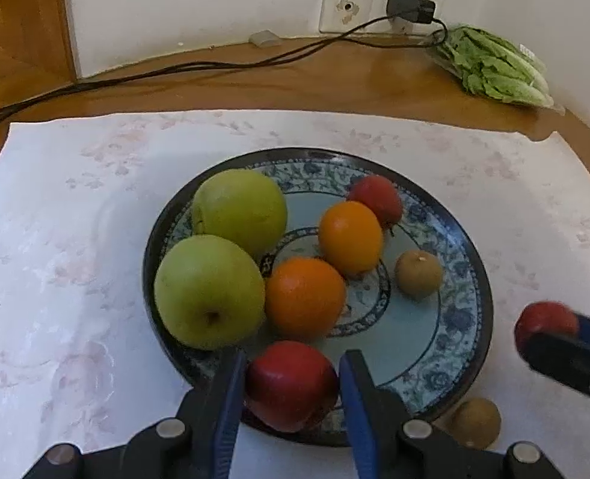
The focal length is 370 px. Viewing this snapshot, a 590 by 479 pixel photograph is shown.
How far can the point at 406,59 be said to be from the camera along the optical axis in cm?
46.6

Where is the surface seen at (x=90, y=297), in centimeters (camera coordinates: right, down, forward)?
(-10.1, 2.7, 16.2)

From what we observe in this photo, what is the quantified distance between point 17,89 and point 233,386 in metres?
0.38

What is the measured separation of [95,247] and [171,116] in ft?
0.48

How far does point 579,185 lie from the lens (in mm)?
311

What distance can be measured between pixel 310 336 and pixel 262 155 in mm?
121

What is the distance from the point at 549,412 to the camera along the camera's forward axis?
0.15 m

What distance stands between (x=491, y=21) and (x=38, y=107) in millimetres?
799

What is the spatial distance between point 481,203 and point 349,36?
0.36 meters

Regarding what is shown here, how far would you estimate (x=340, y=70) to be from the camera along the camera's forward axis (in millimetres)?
397

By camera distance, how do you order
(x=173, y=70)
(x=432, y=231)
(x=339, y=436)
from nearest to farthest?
(x=339, y=436) → (x=432, y=231) → (x=173, y=70)

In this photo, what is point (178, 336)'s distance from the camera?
0.13m

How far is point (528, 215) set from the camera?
25.9 cm

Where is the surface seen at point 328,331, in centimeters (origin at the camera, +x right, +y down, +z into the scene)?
(1.4, 3.8, 15.1)

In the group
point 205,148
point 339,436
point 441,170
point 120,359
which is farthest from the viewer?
point 441,170

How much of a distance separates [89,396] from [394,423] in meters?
0.12

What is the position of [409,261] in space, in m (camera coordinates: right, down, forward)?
(0.056, 0.010, 0.175)

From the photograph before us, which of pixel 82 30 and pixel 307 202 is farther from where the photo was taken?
pixel 82 30

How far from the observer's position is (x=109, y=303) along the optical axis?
161 millimetres

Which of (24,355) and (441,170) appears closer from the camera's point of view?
(24,355)

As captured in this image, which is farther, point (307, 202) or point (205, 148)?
point (205, 148)

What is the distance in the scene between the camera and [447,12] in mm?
562

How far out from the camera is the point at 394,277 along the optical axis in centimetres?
19.1
